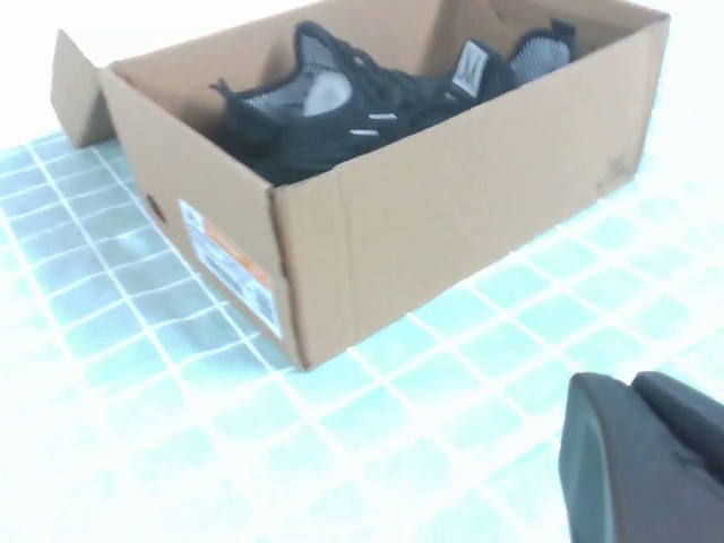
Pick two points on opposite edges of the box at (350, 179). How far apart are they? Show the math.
Physical size ~ 36.4 cm
Endpoints: (147, 205), (642, 143)
Size in pixels = sqrt((642 - 147)**2 + (205 - 143)**2) = 499 px
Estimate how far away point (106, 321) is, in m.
0.439
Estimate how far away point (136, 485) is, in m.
0.341
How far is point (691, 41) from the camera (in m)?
0.737
